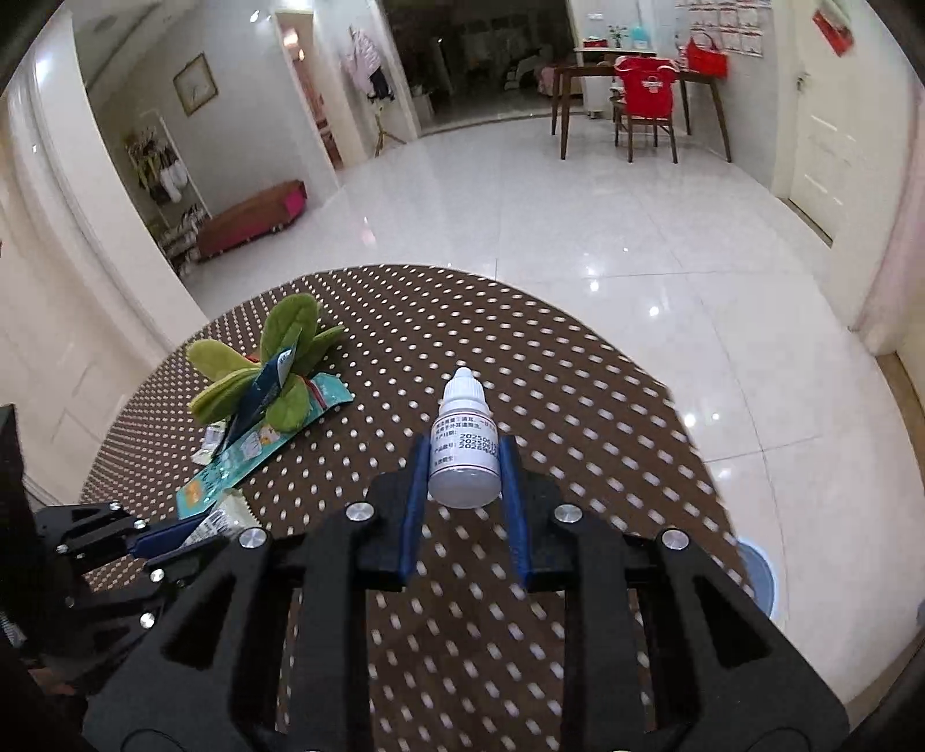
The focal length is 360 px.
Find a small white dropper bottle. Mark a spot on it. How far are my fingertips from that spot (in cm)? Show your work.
Where the fingertips would meet: pixel (466, 458), depth ≈ 12.9 cm
Small white dropper bottle: pixel (466, 452), depth ≈ 10.5 cm
Forward = object depth - fingertip depth = 10.5 - 12.9 = -2.4 cm
Right of the fingertips ≈ 0.0 cm
Down from the fingertips ≈ -0.9 cm
Distance = sqrt(forward^2 + right^2 + down^2) = sqrt((-2.4)^2 + 0.0^2 + (-0.9)^2) = 2.6 cm
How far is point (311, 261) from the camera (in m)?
1.946
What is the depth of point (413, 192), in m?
2.307
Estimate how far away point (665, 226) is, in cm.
142.0
